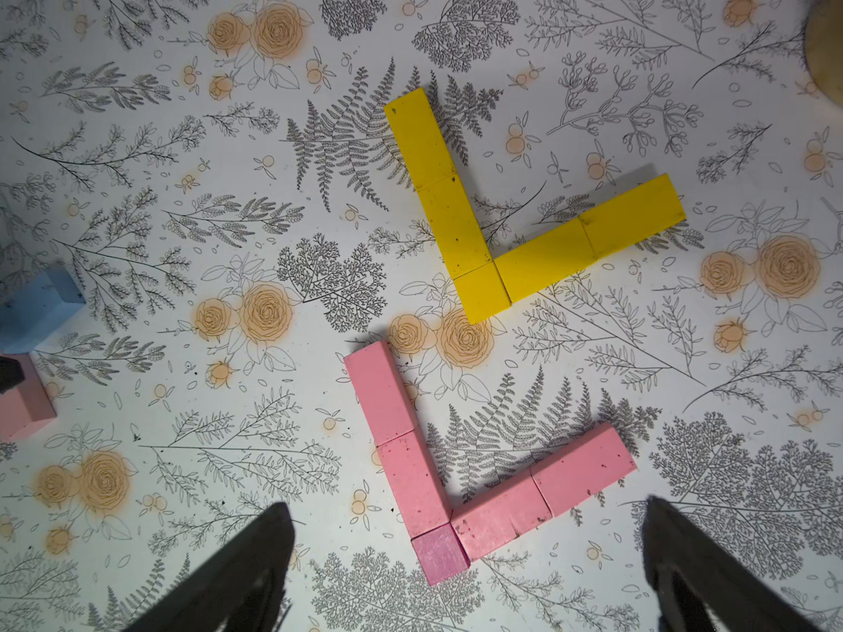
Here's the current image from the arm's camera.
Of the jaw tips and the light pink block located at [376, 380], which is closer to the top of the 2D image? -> The light pink block located at [376, 380]
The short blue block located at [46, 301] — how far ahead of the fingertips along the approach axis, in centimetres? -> 17.3
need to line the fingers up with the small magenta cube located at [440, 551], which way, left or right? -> left
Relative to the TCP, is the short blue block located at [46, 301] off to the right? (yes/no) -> No
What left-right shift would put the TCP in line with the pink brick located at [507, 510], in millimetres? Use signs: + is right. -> 26
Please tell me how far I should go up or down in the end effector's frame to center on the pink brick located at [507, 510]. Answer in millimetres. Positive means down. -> 120
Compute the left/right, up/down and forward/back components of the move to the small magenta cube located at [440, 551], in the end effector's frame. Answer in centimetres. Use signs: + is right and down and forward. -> [-1.7, 14.5, 8.3]
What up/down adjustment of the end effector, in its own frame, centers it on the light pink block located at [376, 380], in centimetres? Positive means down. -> 5.4
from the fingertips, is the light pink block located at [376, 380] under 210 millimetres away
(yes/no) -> Yes
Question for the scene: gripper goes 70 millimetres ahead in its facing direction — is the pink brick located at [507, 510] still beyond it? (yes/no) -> Yes
